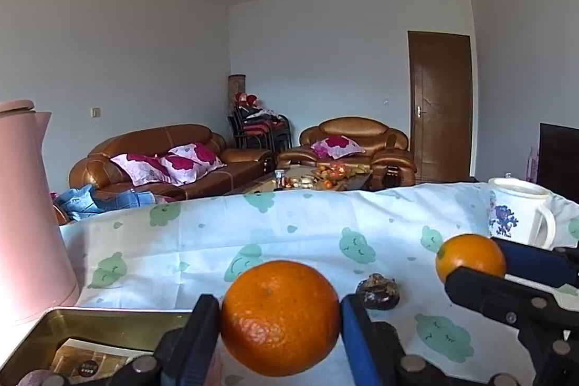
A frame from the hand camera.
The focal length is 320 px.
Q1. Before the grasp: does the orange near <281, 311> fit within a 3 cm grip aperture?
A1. no

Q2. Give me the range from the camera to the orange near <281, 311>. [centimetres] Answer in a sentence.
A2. Looking through the camera, the orange near <281, 311> is about 10.7 cm away.

